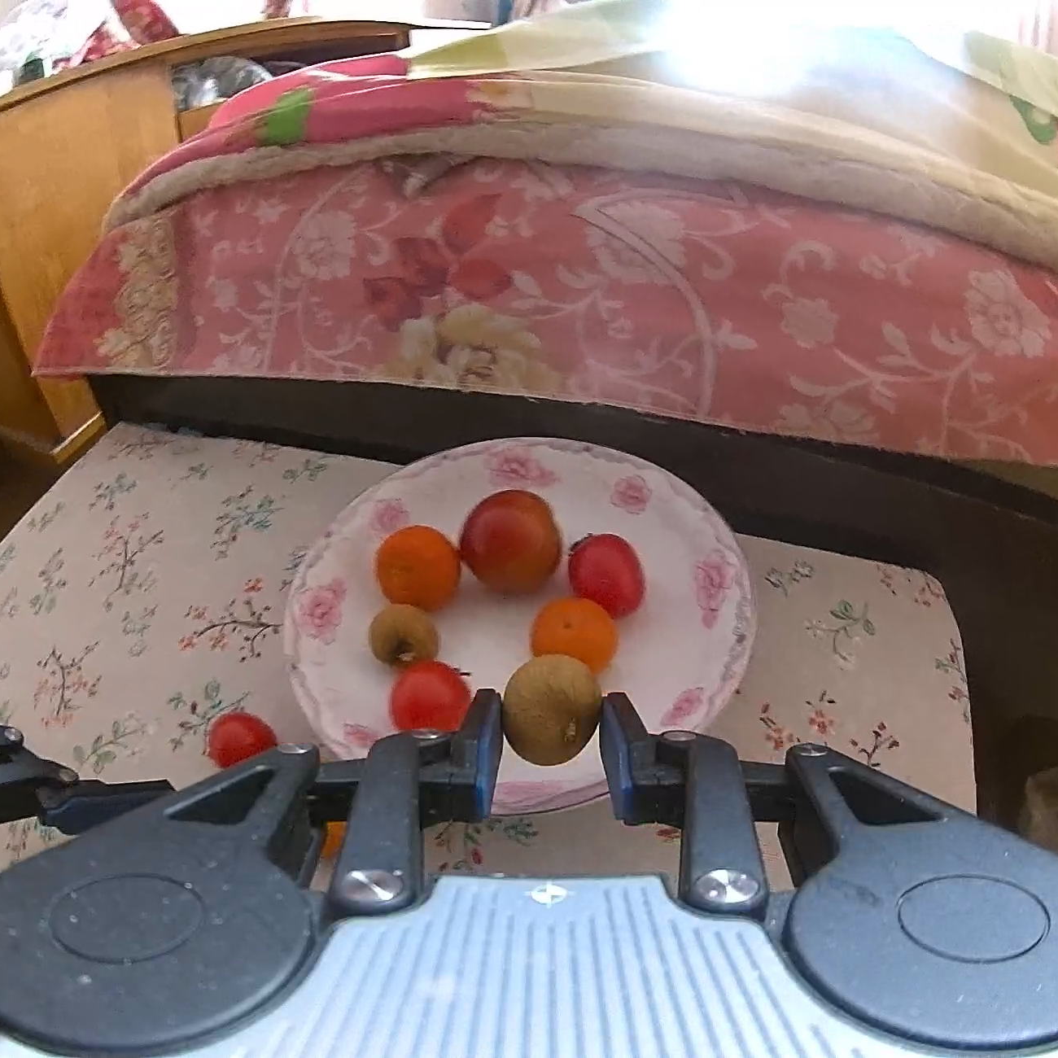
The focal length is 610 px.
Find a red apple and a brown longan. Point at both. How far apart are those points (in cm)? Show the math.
Red apple: pixel (512, 539), depth: about 24.0 cm
Brown longan: pixel (402, 633), depth: about 22.1 cm
Gap in the image plane: about 5.4 cm
Depth gap = 24.0 - 22.1 = 1.9 cm
Total distance = sqrt(gap in the image plane^2 + depth gap^2) = sqrt(5.4^2 + 1.9^2) = 5.7 cm
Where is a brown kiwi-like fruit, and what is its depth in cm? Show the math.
Pixel: (551, 709)
Edges: (533, 764), (565, 656)
Size in pixels = sqrt((565 - 533)^2 + (764 - 656)^2) = 113 px
Physical size: about 2.6 cm
Depth = focal length * physical size / size in pixels = 610 * 2.6 / 113 = 14.0 cm
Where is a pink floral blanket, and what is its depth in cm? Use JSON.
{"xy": [624, 269], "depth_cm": 23.7}
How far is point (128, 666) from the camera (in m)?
0.246
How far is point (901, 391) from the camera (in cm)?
21.3
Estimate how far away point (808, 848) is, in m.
0.072
